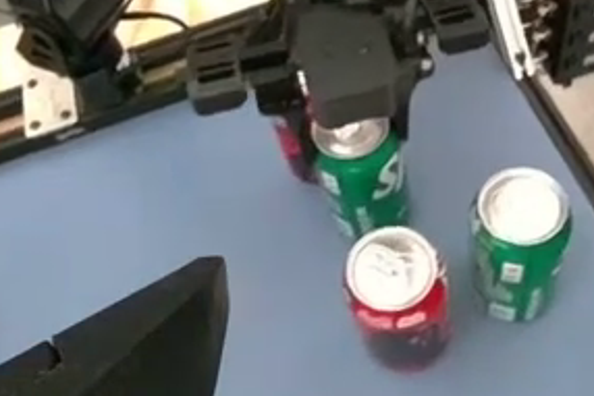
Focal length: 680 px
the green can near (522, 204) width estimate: 6 centimetres
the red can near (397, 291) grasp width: 6 centimetres
